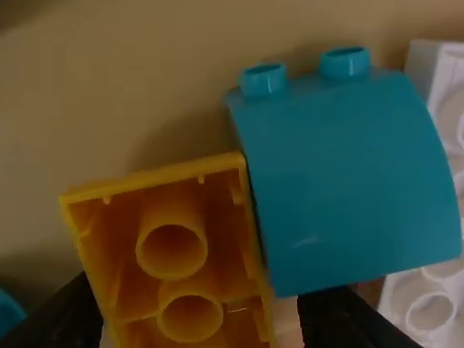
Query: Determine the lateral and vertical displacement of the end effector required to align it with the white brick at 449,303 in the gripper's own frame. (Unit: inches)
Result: Right by 2.3 inches, down by 0.0 inches.
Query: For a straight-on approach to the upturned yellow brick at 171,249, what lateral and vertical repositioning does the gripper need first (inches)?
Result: Left by 0.2 inches, up by 0.9 inches.
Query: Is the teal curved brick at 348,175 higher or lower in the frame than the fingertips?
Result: Higher.
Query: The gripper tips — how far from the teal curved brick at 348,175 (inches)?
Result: 2.0 inches.
